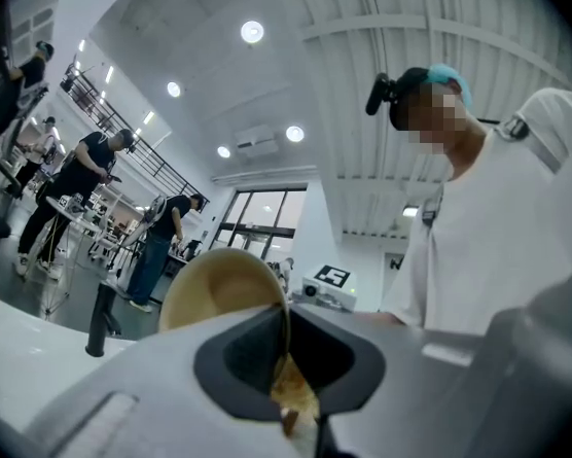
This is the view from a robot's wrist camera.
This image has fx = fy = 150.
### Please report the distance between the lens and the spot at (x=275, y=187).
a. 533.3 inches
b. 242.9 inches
b

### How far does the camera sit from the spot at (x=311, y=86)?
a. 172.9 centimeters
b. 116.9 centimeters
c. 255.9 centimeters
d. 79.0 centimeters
b

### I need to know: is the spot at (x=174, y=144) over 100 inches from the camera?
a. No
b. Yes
b

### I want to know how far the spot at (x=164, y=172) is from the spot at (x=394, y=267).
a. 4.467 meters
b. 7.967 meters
b

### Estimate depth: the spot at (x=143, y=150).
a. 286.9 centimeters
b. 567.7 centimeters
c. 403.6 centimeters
c

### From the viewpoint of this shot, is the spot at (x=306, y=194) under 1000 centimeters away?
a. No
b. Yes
b

